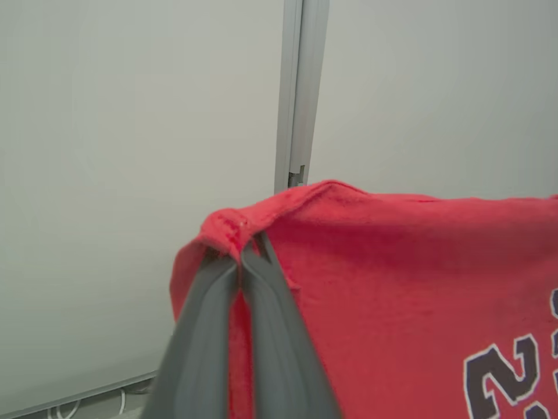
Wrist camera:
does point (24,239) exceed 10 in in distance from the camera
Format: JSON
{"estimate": true}
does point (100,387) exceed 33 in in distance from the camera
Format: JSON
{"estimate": false}
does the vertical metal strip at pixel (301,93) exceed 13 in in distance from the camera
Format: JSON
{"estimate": true}
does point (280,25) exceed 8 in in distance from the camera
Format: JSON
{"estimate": true}
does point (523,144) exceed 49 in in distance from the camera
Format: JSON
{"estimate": false}
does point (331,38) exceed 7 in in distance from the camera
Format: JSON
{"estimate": true}
